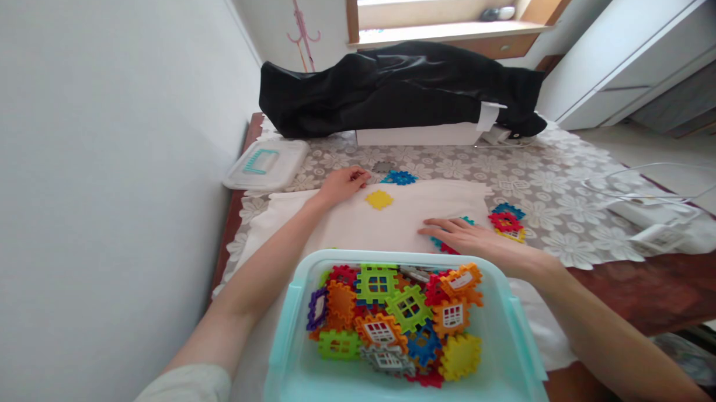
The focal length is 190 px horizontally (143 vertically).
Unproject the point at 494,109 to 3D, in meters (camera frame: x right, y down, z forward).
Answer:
(0.302, -0.269, 0.395)

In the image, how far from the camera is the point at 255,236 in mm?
377

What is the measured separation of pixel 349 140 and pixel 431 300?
549 millimetres

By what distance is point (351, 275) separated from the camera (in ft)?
0.874

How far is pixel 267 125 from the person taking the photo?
0.653 metres

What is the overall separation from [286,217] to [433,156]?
439 mm

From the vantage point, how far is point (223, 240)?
0.401 m

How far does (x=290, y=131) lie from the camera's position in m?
0.543

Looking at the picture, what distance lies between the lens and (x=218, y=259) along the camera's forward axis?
14.86 inches

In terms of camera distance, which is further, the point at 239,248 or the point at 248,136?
the point at 248,136

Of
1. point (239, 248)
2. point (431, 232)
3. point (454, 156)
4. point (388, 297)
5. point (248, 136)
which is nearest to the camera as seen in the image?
point (388, 297)

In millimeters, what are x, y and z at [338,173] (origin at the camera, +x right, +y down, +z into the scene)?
(-40, -79, 391)

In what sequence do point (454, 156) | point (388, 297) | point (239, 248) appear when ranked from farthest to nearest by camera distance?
point (454, 156), point (239, 248), point (388, 297)

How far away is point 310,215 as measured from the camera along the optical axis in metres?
0.349

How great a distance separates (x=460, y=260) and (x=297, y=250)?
0.258 m

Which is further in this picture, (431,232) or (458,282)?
(431,232)

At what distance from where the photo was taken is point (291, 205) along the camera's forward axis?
1.375 ft

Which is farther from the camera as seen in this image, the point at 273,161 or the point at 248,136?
the point at 248,136

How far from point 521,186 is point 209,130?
0.810 meters

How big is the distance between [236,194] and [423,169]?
488 mm

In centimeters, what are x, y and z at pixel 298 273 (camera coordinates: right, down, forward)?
(-6.7, 10.9, 21.5)

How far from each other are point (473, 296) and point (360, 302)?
141 mm

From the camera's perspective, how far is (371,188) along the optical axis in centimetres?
43.4
